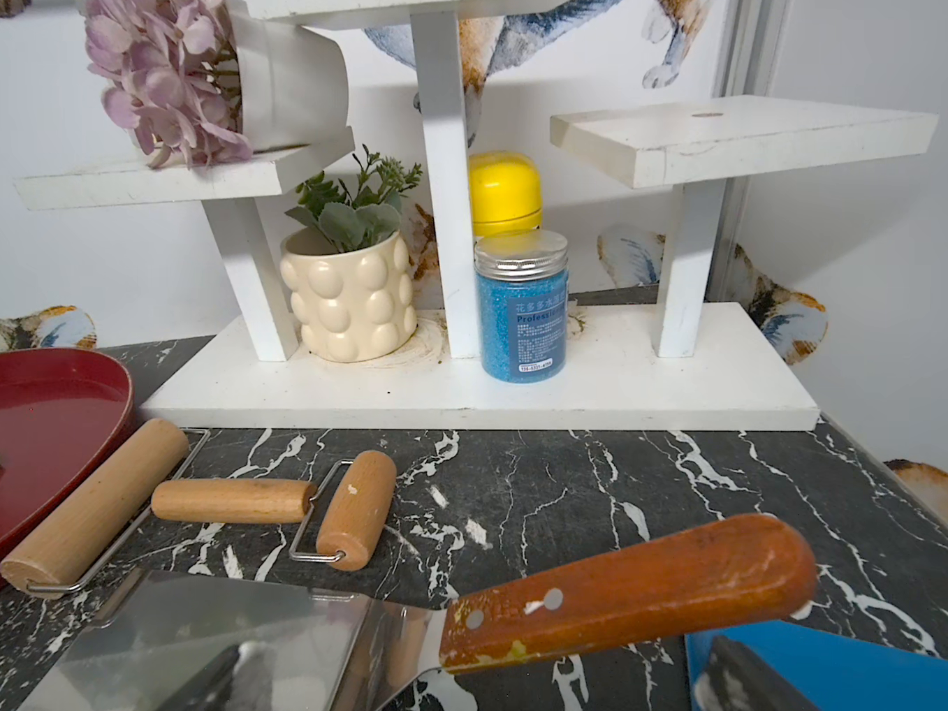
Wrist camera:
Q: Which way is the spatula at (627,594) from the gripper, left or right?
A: Right for the spatula at (627,594).
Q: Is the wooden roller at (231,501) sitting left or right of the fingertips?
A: For the wooden roller at (231,501), it's left.
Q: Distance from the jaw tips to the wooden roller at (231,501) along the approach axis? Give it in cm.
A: I'd say 14.1 centimeters.
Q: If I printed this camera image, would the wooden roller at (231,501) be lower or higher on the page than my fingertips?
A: The wooden roller at (231,501) is higher in the camera image.
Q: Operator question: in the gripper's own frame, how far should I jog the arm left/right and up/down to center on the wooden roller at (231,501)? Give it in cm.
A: You'd move 14.0 centimeters left and 7.2 centimeters down.
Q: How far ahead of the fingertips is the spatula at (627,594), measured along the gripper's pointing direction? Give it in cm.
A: Estimated 3.2 centimeters.
